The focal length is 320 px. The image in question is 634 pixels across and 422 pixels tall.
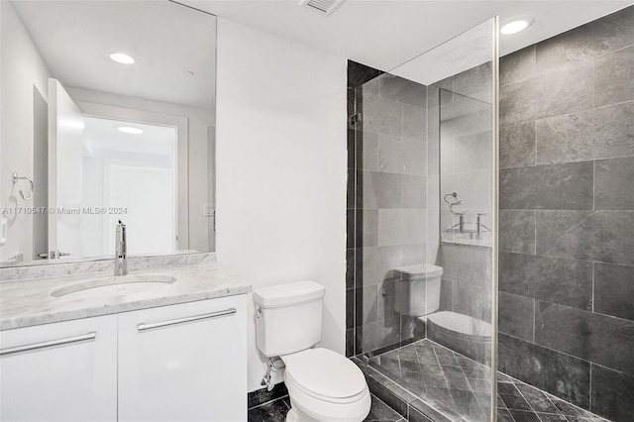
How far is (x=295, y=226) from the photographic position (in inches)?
83.7

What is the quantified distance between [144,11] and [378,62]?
1581 mm

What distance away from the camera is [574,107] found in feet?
6.50

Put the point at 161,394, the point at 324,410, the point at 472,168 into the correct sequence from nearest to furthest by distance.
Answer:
the point at 161,394 < the point at 324,410 < the point at 472,168

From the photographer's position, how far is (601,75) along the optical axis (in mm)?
1861

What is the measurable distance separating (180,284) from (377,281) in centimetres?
143

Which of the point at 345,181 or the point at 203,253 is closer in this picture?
the point at 203,253

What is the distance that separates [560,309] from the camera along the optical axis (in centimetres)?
202

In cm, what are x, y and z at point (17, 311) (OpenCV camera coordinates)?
(-94, 32, 99)

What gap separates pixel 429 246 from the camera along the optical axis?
201cm

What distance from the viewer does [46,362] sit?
99cm

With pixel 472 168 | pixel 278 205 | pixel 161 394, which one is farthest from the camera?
pixel 278 205

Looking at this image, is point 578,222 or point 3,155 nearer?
point 3,155

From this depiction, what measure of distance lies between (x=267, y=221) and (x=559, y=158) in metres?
1.92

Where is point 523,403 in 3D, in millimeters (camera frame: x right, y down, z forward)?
(1284, 1198, 1967)

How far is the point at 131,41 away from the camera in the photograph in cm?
165

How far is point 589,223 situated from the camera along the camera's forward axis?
6.22 ft

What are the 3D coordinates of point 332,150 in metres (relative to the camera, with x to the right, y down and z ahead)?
(0.11, -0.44, 2.29)

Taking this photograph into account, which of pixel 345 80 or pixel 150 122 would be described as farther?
pixel 345 80

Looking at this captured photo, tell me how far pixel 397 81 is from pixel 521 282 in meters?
1.65

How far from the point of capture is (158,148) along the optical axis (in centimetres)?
176

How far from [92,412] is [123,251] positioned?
2.20 feet

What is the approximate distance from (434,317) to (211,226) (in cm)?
147
